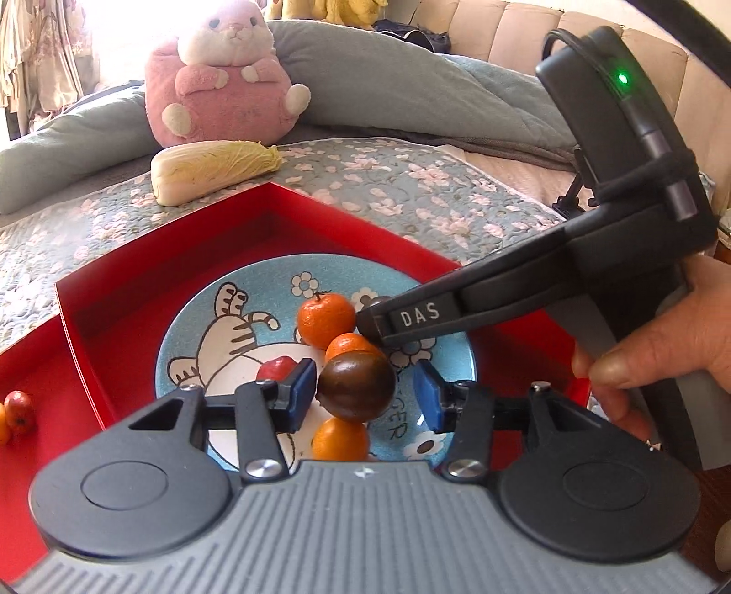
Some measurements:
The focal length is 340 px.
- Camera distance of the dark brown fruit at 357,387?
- About 14.0 cm
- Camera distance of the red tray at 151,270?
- About 25.2 cm
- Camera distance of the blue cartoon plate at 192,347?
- About 21.0 cm
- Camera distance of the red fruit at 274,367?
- About 18.7 cm
